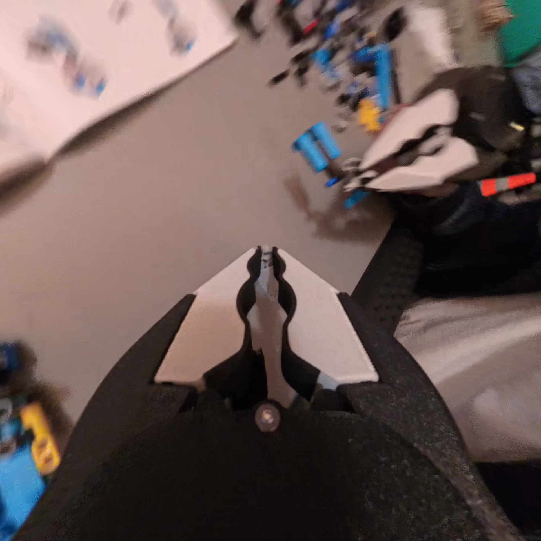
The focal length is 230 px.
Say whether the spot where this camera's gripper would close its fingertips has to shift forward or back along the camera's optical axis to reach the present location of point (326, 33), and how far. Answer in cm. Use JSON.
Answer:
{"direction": "forward", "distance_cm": 11.8}

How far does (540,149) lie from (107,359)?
11.662 ft

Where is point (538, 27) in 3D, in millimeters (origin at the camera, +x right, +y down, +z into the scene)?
(913, -829, 773)

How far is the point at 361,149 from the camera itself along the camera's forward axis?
12.56 inches

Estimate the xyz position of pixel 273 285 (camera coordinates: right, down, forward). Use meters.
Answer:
(0.002, 0.011, 0.167)

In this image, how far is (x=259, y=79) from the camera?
219 mm

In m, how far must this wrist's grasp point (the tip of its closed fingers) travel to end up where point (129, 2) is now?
0.19

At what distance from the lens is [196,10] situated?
0.593 feet

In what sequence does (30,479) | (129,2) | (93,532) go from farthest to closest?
(129,2) > (30,479) > (93,532)

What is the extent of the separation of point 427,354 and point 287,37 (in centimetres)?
41.8

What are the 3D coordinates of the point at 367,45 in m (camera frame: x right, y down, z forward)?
(0.136, -0.314, 0.317)

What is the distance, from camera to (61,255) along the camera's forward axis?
137 millimetres

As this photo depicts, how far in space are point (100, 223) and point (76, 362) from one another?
0.09 meters

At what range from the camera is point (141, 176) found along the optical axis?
161 millimetres

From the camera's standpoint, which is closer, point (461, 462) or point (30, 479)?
point (461, 462)

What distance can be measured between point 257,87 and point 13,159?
197mm

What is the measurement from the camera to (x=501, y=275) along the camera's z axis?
12.82 inches

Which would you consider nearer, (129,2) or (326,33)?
(129,2)

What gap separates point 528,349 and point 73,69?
46.6cm

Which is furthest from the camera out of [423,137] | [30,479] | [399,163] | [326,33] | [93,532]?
[326,33]

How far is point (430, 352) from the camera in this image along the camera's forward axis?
312mm

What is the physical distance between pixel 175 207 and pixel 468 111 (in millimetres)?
250

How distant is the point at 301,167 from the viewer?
0.25 metres

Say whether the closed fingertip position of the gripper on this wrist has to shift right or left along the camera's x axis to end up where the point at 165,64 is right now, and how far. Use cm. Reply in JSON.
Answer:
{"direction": "left", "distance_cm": 7.7}

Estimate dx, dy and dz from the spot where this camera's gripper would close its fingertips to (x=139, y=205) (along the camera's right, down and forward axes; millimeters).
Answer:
(-93, -31, 8)

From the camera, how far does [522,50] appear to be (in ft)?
2.71
